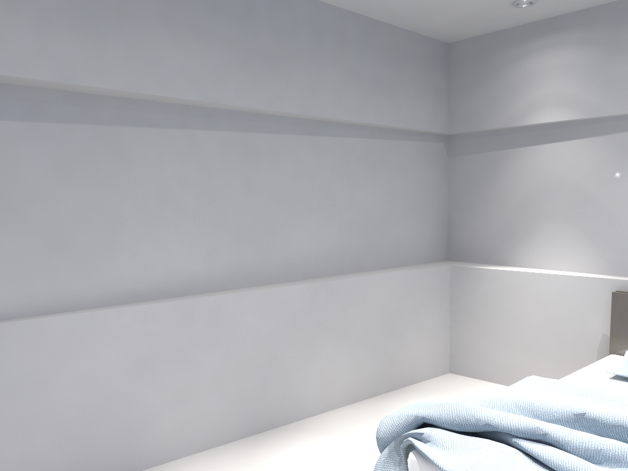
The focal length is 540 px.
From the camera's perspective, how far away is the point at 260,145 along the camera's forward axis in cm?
345

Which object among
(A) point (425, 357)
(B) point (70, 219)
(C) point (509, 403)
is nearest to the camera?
(C) point (509, 403)

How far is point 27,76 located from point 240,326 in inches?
68.1

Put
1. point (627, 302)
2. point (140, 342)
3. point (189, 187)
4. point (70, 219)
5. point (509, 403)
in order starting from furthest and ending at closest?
point (627, 302) → point (189, 187) → point (140, 342) → point (70, 219) → point (509, 403)

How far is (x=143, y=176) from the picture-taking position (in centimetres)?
296

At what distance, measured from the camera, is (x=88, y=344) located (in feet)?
8.97

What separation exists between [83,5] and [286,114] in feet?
4.46

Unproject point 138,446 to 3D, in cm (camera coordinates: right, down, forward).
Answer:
(-94, 113, 292)

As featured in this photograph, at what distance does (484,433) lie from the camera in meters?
2.26

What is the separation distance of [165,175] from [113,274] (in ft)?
2.01

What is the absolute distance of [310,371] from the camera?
362 centimetres

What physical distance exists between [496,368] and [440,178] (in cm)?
163

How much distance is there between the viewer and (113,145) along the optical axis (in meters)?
2.85

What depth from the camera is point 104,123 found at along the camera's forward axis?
2812 millimetres

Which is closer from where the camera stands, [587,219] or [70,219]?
[70,219]

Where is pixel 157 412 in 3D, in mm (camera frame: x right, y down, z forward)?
(-854, 968, 2974)

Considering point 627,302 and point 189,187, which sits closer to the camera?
point 189,187

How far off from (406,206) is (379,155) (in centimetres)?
52

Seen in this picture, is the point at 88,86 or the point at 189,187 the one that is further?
the point at 189,187

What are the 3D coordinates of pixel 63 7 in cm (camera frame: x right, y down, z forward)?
(-115, -105, 249)

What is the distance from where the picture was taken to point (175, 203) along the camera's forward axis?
122 inches

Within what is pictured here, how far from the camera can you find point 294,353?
3.53 m

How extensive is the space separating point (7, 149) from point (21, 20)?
0.58 m
